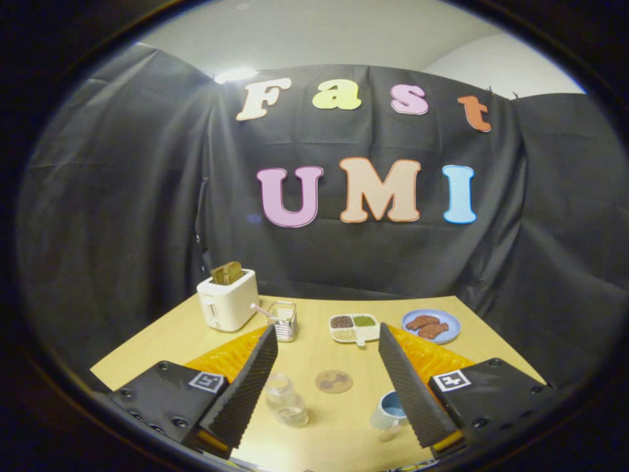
[request] For this image, determine the depth of the surface at (284, 141).
[reply] 916 millimetres
[request] Report the depth value at the surface at (156, 186).
[reply] 791 millimetres
[request] Depth estimate for the surface at (375, 165), please.
[reply] 875 millimetres
